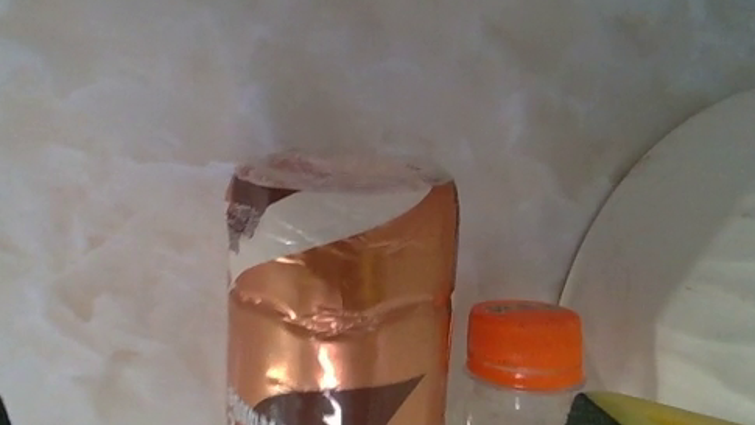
In this photo, which way should my eyes move to go from the orange-cap bottle at 520,349 to the brown bottle at 333,343, left or right?

left

If a wipe transition reveals the image starting from the left edge, is the gripper revealed after or before the orange-cap bottle at 520,349?

before

